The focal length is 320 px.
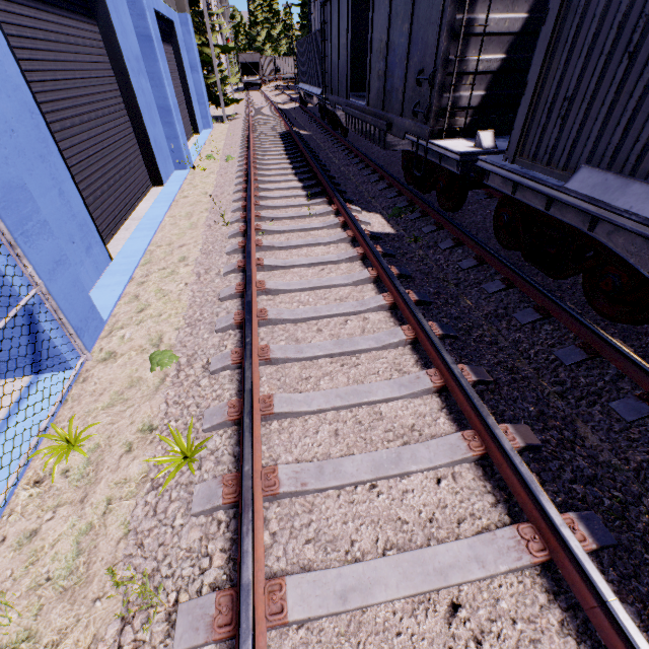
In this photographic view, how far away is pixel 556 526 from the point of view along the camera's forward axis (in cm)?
218

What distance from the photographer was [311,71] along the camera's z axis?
19.5 metres

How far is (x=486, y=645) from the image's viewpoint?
1.95m

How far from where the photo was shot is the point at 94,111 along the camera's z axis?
6988mm

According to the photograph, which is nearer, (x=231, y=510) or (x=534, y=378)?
(x=231, y=510)

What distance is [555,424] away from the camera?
10.4ft

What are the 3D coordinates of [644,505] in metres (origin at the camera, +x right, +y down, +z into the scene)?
(2.58, 1.46, 2.62)

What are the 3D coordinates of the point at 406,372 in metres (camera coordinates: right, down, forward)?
(0.93, 0.55, 3.71)

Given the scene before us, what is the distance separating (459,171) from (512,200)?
52.2 inches

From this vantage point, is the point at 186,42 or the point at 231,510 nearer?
the point at 231,510

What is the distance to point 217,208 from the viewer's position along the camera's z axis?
329 inches

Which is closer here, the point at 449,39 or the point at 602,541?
the point at 602,541

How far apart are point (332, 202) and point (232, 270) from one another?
3841 millimetres

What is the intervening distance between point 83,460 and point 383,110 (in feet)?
31.4

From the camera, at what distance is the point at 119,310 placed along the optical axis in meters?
4.96

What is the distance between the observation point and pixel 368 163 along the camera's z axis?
434 inches

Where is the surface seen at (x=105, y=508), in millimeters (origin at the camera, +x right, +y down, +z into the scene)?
(-1830, 1541, 2717)

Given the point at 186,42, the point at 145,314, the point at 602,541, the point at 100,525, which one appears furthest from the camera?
the point at 186,42

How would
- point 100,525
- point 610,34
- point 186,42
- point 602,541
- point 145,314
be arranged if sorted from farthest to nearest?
point 186,42 > point 145,314 > point 610,34 > point 100,525 > point 602,541

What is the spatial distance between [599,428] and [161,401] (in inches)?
177

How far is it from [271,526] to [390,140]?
30.3 feet

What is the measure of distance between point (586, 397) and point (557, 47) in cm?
419

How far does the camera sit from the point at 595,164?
370 centimetres
